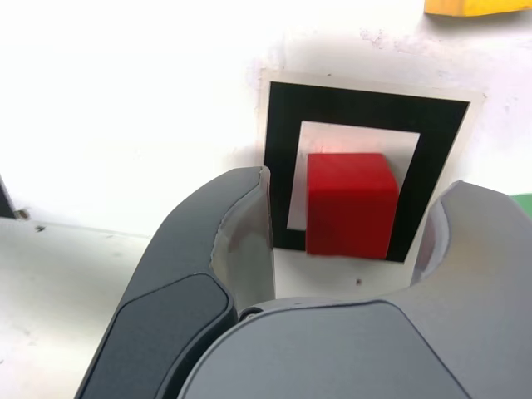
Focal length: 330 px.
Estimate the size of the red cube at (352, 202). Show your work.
True size ≈ 5.3 cm
Edge pixels: (351, 256), (353, 153)
Apparent size = sqrt((353 - 351)^2 + (256 - 153)^2) = 103 px
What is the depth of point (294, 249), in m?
0.215
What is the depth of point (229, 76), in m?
0.161
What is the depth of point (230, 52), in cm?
15.5
